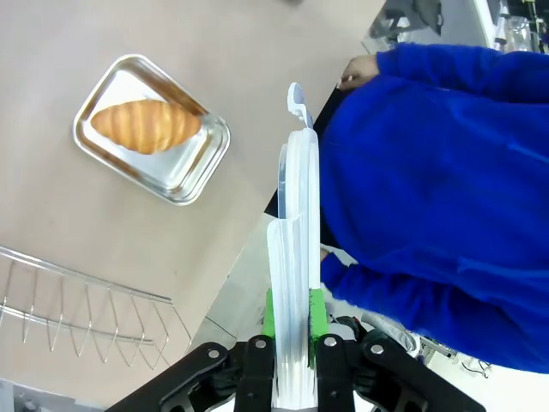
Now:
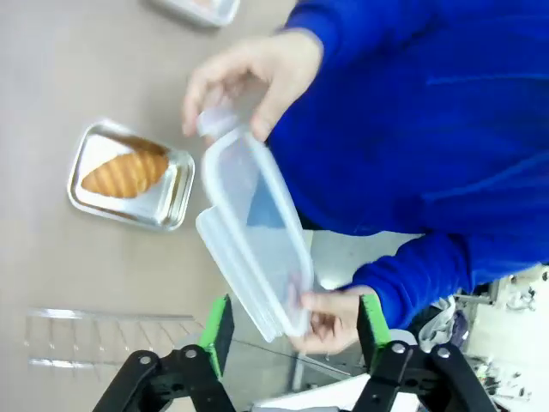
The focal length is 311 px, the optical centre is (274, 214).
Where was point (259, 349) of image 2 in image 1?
[216, 327]
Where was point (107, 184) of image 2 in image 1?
[123, 129]
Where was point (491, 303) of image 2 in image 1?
[448, 355]
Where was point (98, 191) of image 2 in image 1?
[109, 135]
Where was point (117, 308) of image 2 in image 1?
[90, 270]
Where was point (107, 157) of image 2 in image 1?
[133, 98]
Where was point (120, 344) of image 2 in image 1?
[83, 308]
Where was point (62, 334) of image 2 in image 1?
[21, 281]
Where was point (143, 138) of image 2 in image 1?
[181, 89]
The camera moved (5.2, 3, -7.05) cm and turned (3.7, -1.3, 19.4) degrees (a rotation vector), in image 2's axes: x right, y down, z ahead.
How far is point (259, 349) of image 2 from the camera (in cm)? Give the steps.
Match in image 1: (216, 327)
Lens distortion: too large to triangulate
Depth ≈ 172.8 cm
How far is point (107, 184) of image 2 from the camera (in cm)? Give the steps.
Match in image 1: (123, 129)
Lens distortion: too large to triangulate
Depth ≈ 41.4 cm
